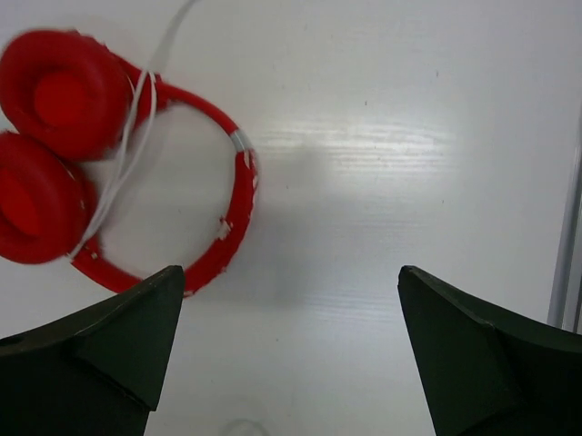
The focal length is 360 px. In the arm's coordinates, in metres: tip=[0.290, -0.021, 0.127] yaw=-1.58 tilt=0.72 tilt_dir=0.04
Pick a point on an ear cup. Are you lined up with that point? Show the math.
Ear cup: pixel (65, 90)
Where the gripper would land if it went straight down: (300, 224)
Gap right in the picture ~ -0.153 m
Gap up in the picture ~ 0.098 m
Picture right, in the arm's axes = (cos(yaw), sin(yaw)) = (cos(-1.58), sin(-1.58)) = (-0.009, -1.000)
Picture up, in the arm's axes = (-sin(yaw), cos(yaw)) = (1.000, -0.009)
Move = gap right * picture right + gap up * picture up = -0.153 * (-0.009, -1.000) + 0.098 * (1.000, -0.009) = (0.099, 0.152) m
New position = tip + move = (0.290, -0.021) + (0.099, 0.152) = (0.389, 0.131) m
Distance to move = sqrt(0.099**2 + 0.152**2) = 0.181 m
Lined up (within 0.02 m)? 0.181 >= 0.02, so no
